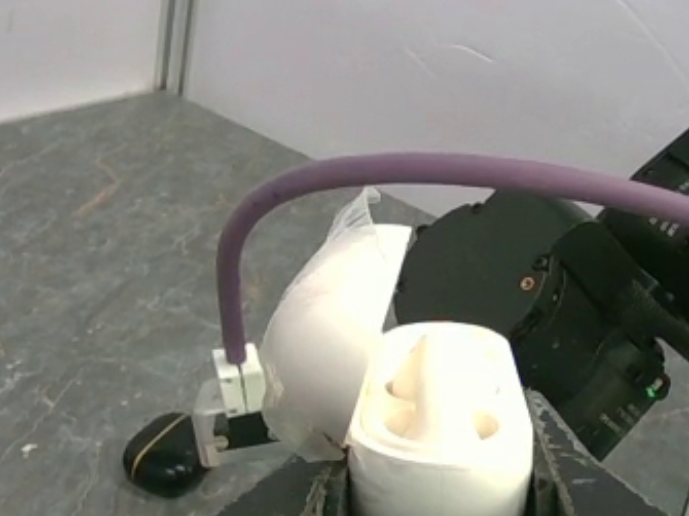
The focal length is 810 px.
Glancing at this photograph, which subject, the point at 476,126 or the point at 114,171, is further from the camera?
the point at 476,126

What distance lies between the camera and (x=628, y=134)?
2.521 feet

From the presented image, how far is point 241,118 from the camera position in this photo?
100.8 centimetres

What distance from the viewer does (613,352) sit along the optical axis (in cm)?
27.9

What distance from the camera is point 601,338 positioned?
0.268 meters

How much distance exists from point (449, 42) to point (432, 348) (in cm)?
76.8

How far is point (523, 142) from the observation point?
0.828 meters

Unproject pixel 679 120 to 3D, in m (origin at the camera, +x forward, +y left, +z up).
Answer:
(0.739, -0.317, 0.131)

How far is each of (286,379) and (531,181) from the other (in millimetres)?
90

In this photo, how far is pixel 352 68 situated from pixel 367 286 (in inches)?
31.68

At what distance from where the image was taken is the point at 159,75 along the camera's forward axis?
1.031m

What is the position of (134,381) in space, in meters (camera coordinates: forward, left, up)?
(0.542, 0.135, -0.081)

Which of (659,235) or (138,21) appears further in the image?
(138,21)

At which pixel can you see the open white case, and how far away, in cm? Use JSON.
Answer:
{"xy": [441, 412], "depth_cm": 10.0}

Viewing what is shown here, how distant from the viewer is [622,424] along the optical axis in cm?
29.0

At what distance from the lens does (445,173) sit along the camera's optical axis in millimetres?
194

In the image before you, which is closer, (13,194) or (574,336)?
(574,336)

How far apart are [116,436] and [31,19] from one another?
516 mm
